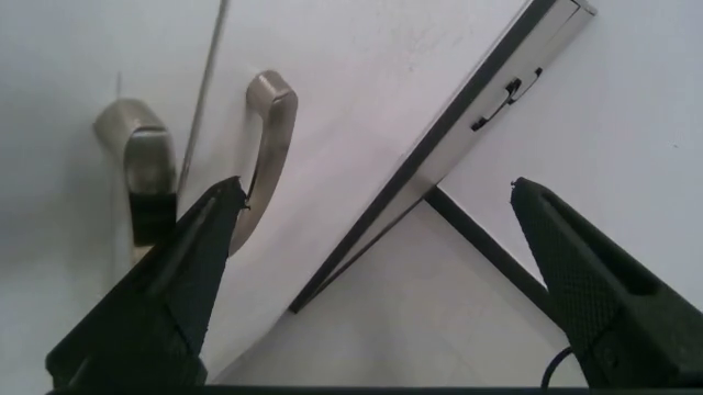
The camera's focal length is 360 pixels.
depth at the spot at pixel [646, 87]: 0.827 m
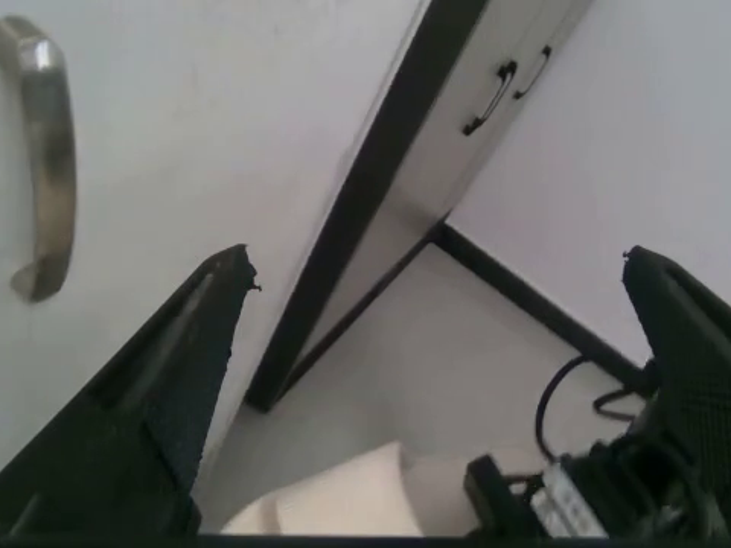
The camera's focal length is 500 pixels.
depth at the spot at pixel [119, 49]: 0.150 m
